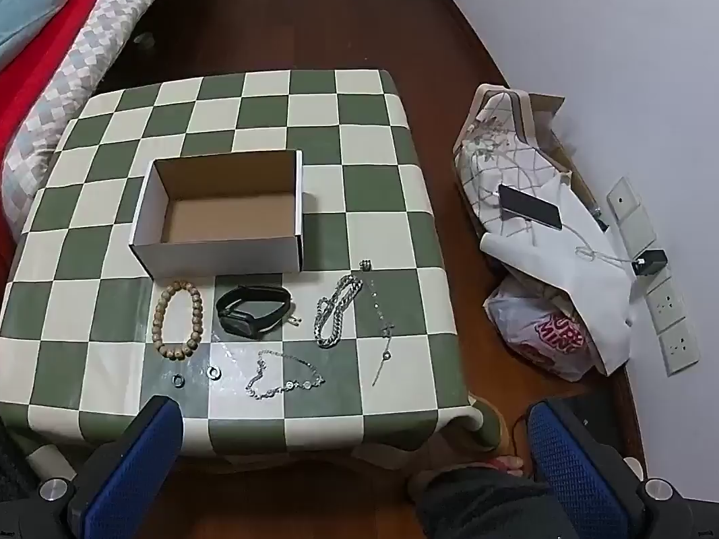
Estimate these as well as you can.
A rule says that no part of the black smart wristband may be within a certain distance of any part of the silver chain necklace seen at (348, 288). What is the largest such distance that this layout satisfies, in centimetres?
2.8
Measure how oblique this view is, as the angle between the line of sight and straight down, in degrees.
30
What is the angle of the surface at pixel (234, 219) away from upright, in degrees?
89
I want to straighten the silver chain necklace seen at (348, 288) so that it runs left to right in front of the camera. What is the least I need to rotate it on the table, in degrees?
70
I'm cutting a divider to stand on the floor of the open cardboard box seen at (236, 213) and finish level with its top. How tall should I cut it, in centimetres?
6.8
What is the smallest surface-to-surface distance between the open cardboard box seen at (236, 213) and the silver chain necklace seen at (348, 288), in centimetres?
3.6
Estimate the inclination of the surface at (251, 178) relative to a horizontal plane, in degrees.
85
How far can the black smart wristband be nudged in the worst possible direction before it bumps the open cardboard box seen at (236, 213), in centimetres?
1.9
